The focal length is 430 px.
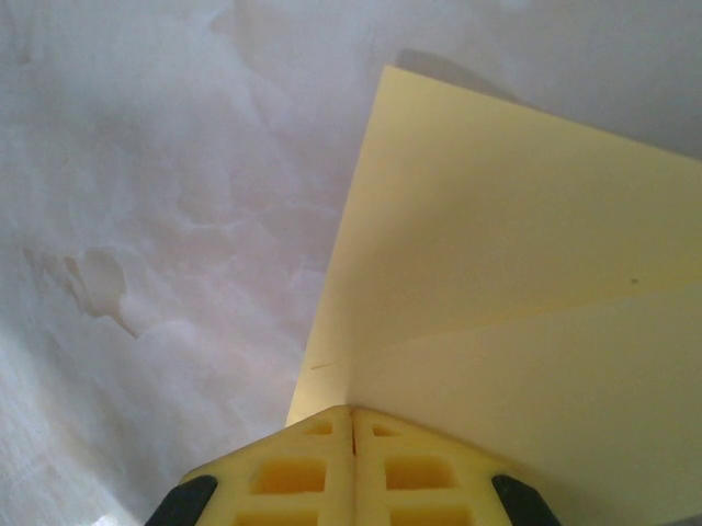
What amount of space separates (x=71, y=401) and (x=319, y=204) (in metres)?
0.165

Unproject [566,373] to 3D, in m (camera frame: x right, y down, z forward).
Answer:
(0.033, 0.016, 0.066)

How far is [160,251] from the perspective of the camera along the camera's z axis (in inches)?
4.71

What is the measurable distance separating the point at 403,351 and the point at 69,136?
0.408ft

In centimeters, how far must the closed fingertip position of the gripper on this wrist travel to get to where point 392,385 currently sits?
1.6

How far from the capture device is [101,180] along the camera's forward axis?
5.07 inches

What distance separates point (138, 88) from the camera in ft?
0.357

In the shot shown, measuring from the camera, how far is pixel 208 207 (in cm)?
10.4

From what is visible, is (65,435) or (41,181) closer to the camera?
(41,181)

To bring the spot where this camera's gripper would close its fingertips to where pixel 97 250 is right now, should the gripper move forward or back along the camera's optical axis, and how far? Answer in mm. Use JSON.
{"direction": "forward", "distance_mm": 47}

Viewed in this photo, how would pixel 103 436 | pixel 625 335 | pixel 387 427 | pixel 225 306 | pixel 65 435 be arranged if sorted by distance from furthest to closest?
1. pixel 65 435
2. pixel 103 436
3. pixel 225 306
4. pixel 387 427
5. pixel 625 335

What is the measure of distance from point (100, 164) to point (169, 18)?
0.171ft

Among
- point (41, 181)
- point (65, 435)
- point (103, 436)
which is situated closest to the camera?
point (41, 181)

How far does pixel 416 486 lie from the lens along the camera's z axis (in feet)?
0.238

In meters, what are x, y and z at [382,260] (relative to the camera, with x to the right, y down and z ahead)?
(0.006, -0.001, 0.080)

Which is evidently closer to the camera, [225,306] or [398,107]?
[398,107]

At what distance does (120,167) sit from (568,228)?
116mm

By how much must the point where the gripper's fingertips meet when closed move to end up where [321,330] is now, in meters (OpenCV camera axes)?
(-0.007, -0.022, -0.001)

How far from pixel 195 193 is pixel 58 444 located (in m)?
0.176

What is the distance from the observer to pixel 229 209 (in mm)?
100

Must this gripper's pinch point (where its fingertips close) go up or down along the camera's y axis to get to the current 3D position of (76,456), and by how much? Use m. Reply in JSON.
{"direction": "down", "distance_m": 0.051}

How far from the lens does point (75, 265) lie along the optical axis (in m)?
0.151

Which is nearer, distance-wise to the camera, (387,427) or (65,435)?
(387,427)

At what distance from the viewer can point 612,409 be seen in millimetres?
63

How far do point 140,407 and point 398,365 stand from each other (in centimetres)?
10.9

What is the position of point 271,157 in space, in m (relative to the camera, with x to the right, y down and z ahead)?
(-0.017, -0.023, 0.089)

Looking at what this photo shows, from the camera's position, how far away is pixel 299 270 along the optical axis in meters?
0.092
